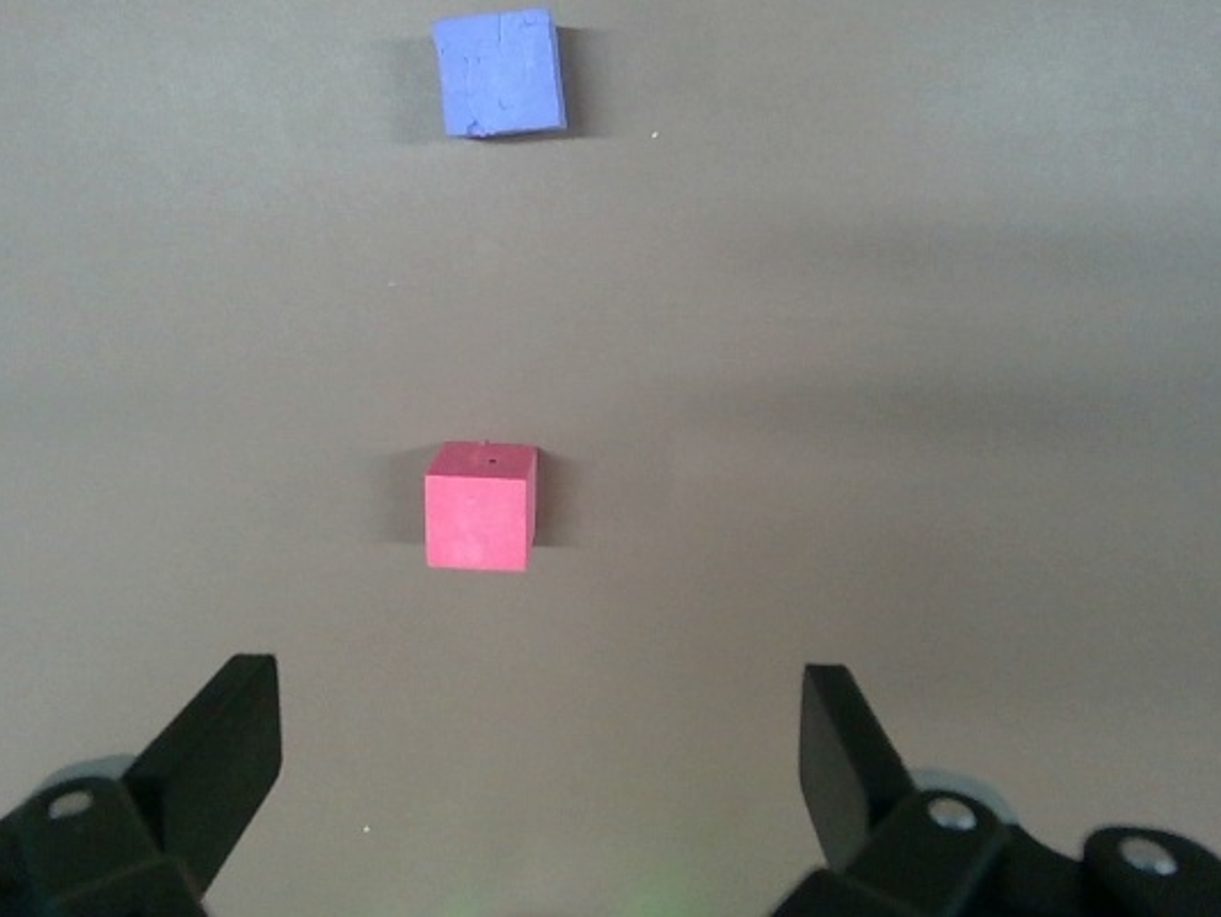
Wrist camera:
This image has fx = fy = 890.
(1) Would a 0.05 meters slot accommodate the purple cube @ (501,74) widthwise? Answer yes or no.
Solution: No.
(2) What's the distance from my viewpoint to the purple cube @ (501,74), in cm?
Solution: ~46.0 centimeters.
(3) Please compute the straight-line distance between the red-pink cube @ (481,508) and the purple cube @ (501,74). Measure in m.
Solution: ~0.243 meters.
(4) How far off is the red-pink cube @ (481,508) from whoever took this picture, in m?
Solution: ~0.521 meters.
